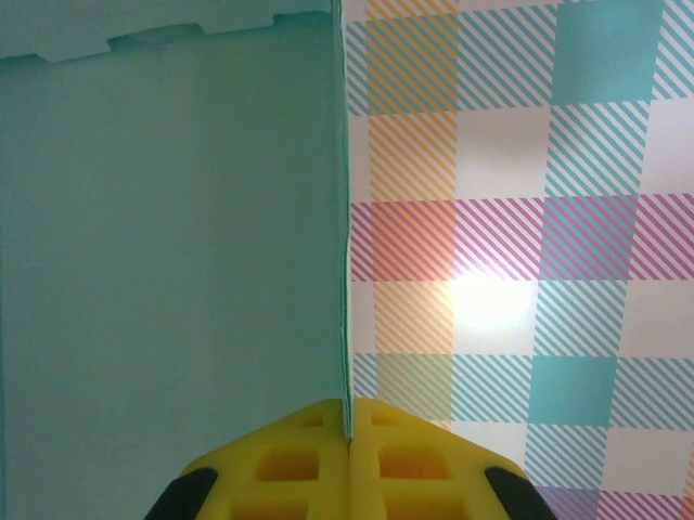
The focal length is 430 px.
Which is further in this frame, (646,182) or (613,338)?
(613,338)

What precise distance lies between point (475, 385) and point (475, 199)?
21.3 centimetres

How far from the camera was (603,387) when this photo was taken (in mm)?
469

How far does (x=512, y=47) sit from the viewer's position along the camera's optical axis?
0.395 meters

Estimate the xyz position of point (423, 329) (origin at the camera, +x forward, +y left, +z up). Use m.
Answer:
(0.479, -0.092, -0.077)

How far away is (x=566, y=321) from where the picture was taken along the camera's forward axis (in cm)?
45.6

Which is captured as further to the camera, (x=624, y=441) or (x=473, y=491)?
(x=624, y=441)

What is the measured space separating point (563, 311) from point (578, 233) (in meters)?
0.085

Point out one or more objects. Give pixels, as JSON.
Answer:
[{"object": "paper box", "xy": [174, 238]}]

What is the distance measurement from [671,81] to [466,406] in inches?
15.18

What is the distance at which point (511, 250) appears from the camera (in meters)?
0.444

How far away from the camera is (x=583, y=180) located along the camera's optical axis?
0.417m

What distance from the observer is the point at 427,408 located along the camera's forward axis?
505 millimetres

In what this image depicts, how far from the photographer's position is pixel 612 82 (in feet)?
1.286

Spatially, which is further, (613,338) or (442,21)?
(613,338)

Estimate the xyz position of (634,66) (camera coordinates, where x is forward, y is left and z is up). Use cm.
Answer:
(38.6, -26.8, 17.9)

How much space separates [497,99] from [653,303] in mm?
268

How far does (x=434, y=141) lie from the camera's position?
0.426 m
